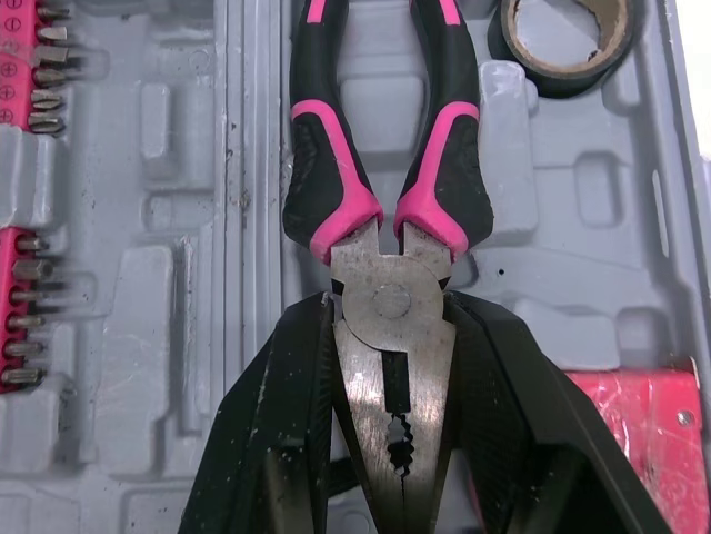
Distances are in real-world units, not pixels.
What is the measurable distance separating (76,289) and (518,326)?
0.129 metres

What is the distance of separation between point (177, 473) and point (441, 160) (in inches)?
4.40

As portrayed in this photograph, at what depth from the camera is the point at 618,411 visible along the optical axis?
111 mm

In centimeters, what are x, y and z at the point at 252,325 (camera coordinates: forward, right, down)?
(12.2, -2.9, 1.6)

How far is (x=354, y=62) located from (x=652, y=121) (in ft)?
0.299

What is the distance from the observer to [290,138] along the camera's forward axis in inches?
5.19

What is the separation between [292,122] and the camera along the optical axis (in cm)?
12.1

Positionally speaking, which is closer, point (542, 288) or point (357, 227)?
point (357, 227)

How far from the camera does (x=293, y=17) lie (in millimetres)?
141

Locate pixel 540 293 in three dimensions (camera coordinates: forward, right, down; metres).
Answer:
(0.124, 0.052, 0.007)

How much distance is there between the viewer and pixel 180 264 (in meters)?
0.129

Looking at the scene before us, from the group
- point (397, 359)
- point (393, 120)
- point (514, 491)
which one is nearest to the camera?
point (514, 491)

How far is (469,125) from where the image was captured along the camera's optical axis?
0.112 metres

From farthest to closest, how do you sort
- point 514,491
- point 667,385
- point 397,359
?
1. point 667,385
2. point 397,359
3. point 514,491

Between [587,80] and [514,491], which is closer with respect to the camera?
[514,491]

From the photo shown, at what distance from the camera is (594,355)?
11.8 centimetres

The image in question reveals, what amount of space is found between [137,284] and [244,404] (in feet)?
0.261

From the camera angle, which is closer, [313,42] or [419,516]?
[419,516]

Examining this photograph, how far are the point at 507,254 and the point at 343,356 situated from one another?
64 mm

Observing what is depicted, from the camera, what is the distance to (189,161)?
0.449 ft

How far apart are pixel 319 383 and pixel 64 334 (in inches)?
4.15

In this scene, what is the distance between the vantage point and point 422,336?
3.47 inches

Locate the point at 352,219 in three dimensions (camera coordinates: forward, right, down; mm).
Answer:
(99, -1, -11)
